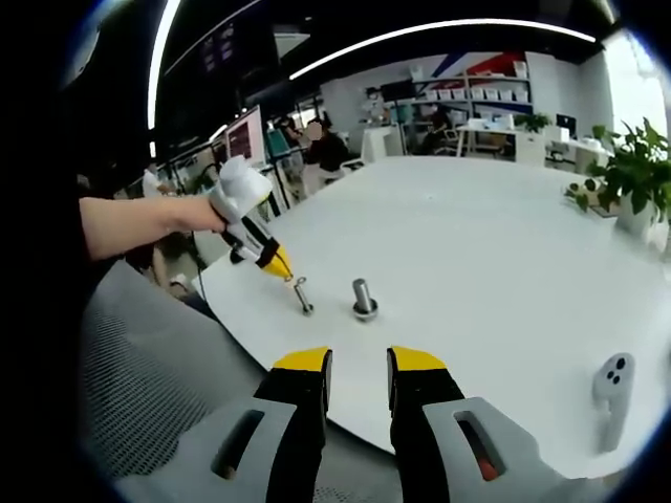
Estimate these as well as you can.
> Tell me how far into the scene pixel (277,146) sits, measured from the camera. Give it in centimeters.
185.8
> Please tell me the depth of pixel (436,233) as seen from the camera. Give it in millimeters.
463
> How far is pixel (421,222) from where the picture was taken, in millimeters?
518
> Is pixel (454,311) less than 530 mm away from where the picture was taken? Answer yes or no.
yes
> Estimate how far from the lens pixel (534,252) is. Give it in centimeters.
33.0
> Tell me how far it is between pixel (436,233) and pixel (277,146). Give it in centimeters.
190.9
